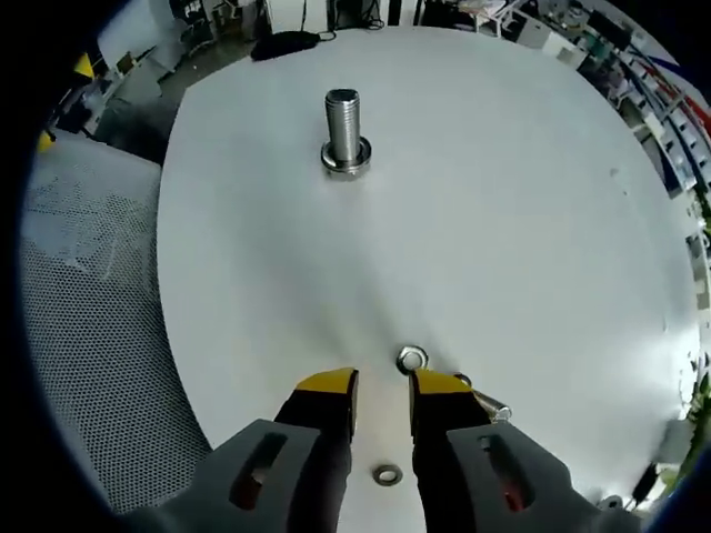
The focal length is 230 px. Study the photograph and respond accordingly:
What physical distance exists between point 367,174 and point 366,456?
0.640 feet

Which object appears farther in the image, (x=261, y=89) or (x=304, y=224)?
(x=261, y=89)

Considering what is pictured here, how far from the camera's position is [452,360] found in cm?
13.2

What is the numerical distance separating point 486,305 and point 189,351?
213 mm

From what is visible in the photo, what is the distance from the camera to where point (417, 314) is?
13.9 cm

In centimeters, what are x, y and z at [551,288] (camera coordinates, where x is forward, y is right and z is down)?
(14.5, 14.3, 1.6)

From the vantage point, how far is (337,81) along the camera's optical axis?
20.1cm

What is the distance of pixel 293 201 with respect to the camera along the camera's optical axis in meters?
0.157

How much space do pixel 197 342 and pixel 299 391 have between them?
4.29 inches

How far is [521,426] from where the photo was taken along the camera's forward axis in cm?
11.7

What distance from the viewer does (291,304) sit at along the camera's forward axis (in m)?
0.139

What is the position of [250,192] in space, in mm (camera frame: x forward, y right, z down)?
(160, -93, -59)

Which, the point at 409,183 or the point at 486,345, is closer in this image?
the point at 486,345

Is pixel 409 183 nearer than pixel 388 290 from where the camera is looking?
No

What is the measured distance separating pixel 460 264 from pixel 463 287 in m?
0.015

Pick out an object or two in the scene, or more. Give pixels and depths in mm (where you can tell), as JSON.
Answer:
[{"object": "small bolt", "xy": [491, 410], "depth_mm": 72}, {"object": "grey mesh chair", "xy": [89, 277]}, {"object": "white round table", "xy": [533, 201], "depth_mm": 165}, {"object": "large threaded stud", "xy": [346, 134], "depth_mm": 127}]

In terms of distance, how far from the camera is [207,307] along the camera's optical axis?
0.136m

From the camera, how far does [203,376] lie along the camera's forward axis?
0.405 ft
